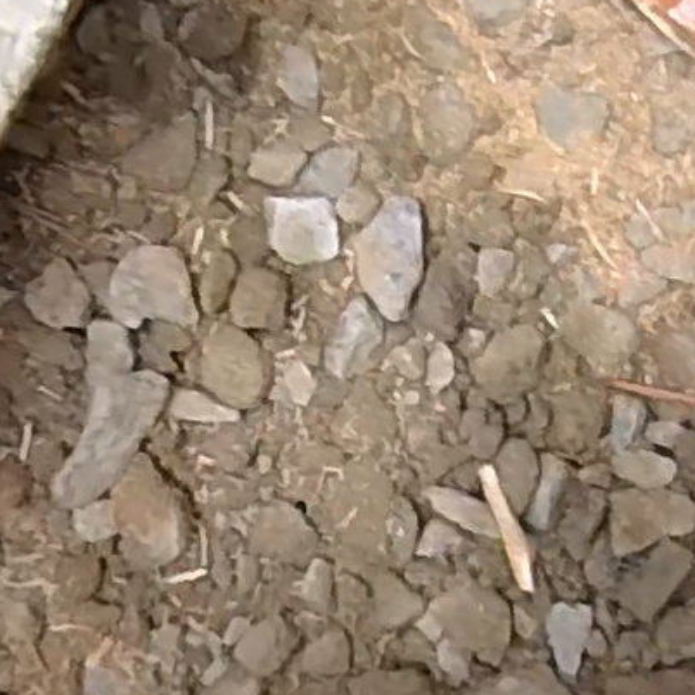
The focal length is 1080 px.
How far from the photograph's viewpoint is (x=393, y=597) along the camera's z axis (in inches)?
14.59

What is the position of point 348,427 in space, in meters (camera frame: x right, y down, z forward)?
(0.000, 0.027, 0.369)

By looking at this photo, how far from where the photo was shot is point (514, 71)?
0.353 m

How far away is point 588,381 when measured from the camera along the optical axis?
0.363m

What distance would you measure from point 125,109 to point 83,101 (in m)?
0.014

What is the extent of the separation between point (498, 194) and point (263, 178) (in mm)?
80

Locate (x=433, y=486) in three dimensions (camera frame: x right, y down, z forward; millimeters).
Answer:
(29, 46, 368)

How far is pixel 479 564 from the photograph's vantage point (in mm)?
372

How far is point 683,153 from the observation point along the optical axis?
348 mm

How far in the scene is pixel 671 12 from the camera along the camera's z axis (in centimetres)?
33.7

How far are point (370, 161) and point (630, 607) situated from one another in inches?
6.75

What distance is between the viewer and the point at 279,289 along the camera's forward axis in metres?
0.366

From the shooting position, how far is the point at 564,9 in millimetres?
347

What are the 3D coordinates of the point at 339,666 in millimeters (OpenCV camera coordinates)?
(-2, 107, 375)

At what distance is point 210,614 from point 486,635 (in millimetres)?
96

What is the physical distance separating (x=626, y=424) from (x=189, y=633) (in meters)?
0.167

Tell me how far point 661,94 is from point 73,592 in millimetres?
263

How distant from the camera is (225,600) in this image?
38.1 cm
